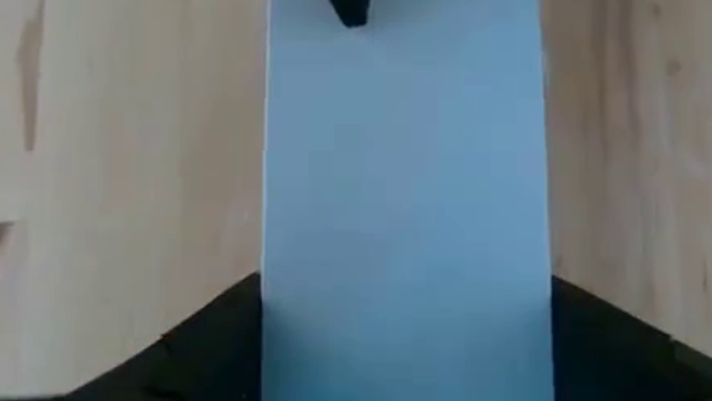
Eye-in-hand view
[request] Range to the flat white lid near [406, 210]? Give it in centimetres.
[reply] 8.3 centimetres.
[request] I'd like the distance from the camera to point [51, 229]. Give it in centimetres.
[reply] 13.9 centimetres.
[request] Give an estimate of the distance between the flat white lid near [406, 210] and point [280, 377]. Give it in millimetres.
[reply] 32 millimetres.
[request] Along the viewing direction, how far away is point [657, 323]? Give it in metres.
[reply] 0.127 metres.
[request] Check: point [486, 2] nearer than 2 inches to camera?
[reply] Nope.
